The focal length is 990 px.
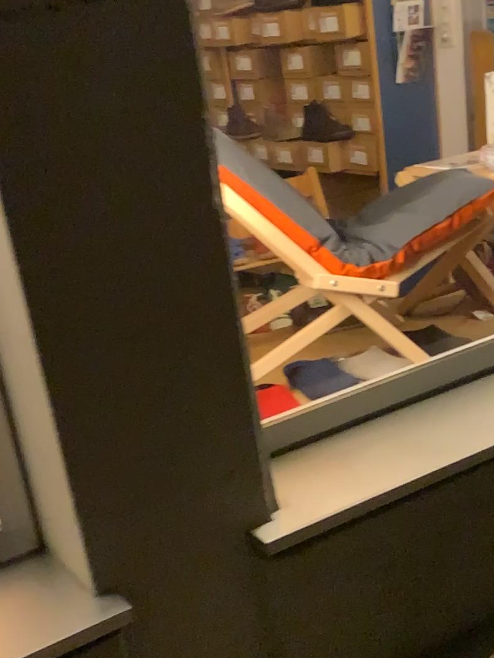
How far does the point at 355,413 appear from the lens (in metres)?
2.09

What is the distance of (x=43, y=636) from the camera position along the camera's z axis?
1557mm

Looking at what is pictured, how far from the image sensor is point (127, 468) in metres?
1.62

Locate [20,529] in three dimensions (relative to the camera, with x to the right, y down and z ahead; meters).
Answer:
(-0.41, 0.36, 1.78)

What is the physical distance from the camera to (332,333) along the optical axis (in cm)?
243

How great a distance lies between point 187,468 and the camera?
169 cm

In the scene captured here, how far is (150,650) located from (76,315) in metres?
0.62

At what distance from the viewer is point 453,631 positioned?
79.7 inches

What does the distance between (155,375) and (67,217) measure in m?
0.29

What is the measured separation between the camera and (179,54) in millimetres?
1527

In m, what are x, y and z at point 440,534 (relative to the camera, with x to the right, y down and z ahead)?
(0.39, 0.42, 1.95)

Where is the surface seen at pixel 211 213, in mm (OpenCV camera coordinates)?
(-56, -187, 1618)

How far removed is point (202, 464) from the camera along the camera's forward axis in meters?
1.70

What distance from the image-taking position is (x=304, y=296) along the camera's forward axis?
2.35 m
